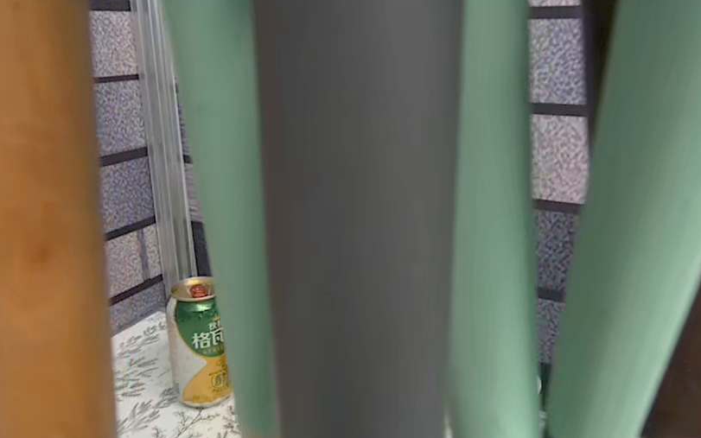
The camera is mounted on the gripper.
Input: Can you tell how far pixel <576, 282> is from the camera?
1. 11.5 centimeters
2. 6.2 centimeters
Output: 2. 6.2 centimeters
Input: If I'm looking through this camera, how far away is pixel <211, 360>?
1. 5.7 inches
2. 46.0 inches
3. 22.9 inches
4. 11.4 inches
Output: 3. 22.9 inches
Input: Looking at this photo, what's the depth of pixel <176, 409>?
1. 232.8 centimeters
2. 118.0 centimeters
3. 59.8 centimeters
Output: 3. 59.8 centimeters
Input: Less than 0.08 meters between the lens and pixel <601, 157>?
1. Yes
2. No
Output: 1. Yes
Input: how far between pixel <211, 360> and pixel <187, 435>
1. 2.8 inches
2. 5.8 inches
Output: 1. 2.8 inches
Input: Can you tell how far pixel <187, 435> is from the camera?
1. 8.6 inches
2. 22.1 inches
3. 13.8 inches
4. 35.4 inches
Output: 2. 22.1 inches
